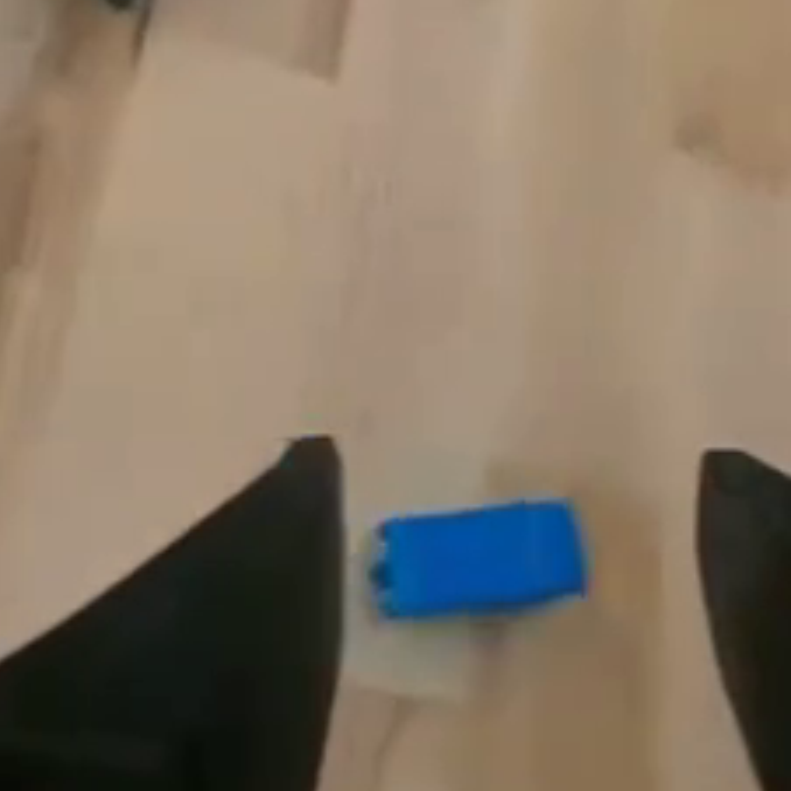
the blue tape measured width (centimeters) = 2.1
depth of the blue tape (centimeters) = 22.8
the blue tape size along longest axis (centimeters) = 4.7
